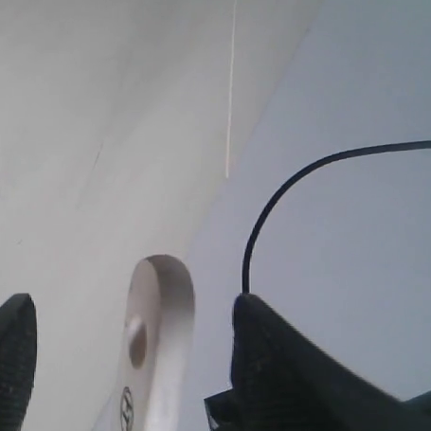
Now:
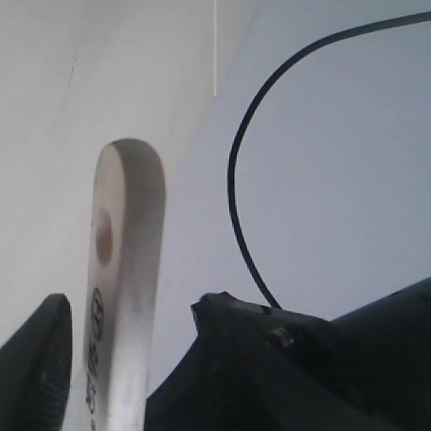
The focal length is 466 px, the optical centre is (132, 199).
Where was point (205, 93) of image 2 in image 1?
[217, 175]
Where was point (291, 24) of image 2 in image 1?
[301, 114]
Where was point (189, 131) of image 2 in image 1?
[202, 210]
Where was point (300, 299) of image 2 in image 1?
hidden
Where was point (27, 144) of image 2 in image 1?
[51, 223]
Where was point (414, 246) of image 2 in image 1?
[425, 341]
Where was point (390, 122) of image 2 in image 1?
[399, 214]
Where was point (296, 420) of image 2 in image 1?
on the gripper
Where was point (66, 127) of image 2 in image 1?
[87, 207]
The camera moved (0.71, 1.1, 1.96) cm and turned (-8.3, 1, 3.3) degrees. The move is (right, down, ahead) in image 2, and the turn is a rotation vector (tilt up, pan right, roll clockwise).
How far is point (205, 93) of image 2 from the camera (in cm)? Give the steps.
In image 1: (217, 175)
Lens distortion: small
With the camera's turn undone = (217, 175) rotated by (8.3, -1, -3.3) degrees = (207, 102)
Disparity in y = 102 − 93 = 9 px, too small to triangulate
Depth ≈ 78.1 cm
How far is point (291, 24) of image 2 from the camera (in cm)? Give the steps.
In image 1: (301, 114)
Lens distortion: small
With the camera's turn undone = (301, 114) rotated by (8.3, -1, -3.3) degrees = (291, 33)
Disparity in y = 33 − 24 = 9 px, too small to triangulate
Depth ≈ 95.0 cm
